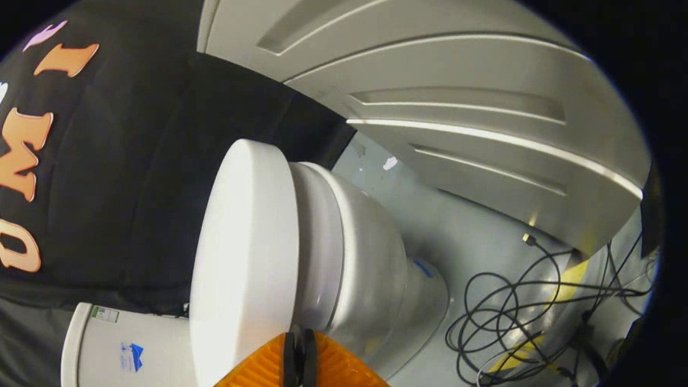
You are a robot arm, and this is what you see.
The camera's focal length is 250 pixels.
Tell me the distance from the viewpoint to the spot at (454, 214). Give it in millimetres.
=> about 472 mm
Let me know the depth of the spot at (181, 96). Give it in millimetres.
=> about 738 mm
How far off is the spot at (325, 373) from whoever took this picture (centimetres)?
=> about 7.9 cm
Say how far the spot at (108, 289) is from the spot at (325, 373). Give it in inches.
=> about 60.6 in
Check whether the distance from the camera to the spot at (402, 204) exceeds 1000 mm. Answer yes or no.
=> no
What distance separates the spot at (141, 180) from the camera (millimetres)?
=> about 767 mm
